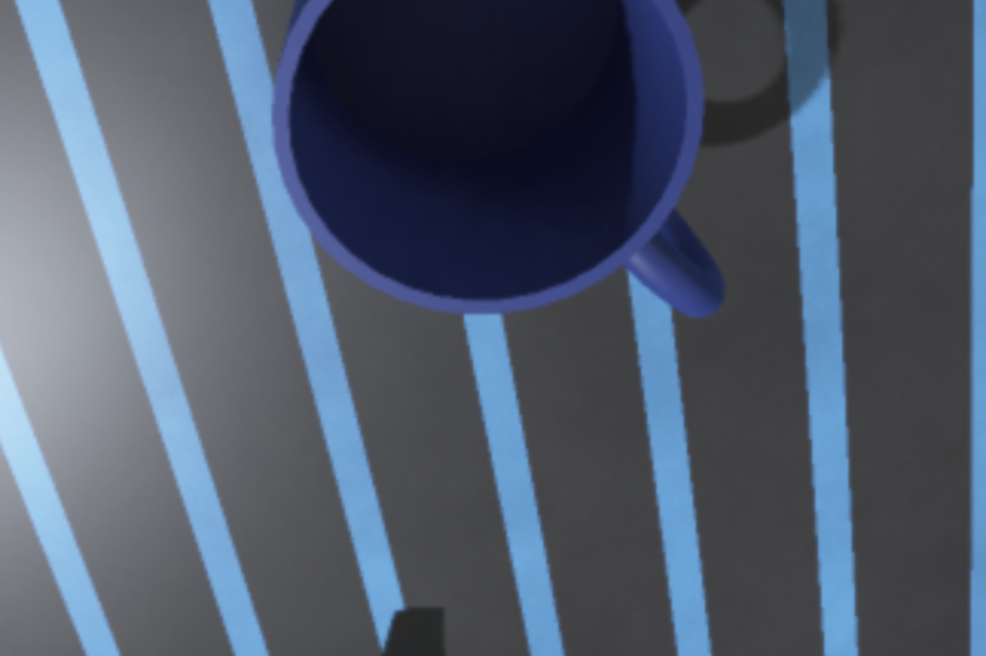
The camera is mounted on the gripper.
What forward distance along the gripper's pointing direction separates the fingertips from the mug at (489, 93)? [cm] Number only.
18.5
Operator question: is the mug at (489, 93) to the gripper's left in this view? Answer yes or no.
yes
